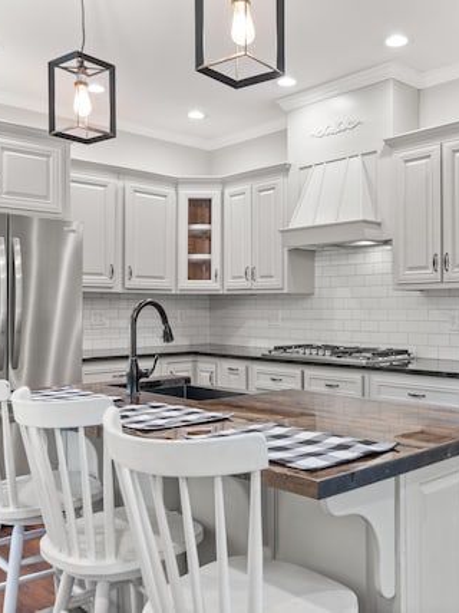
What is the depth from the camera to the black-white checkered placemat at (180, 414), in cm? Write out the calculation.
Edges: (121, 425), (229, 414)
Real size across the line of sight ≈ 34.3 cm
Size in pixels = √((229 − 121)² + (425 − 414)²) = 109 px
Focal length ≈ 640 px
Distance = focal length × real size / size in pixels = 640 × 34.3 / 109 = 201.4 cm
